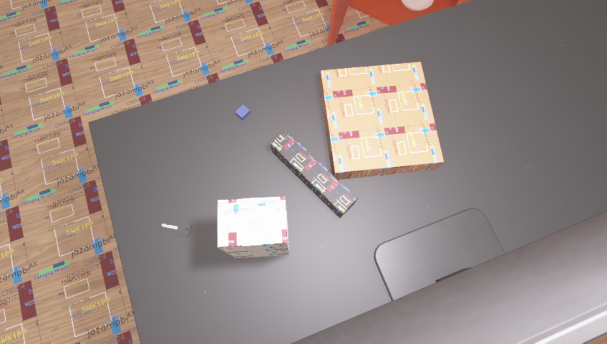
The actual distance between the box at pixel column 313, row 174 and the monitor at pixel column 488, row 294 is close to 404 mm.
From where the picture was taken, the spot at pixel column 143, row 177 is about 714 mm away.
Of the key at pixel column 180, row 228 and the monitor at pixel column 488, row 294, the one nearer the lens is the monitor.
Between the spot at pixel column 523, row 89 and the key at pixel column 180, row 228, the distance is 726 mm.
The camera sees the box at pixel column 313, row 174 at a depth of 676 mm.
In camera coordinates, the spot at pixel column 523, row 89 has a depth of 785 mm.
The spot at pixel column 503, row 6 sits 847 mm from the camera.
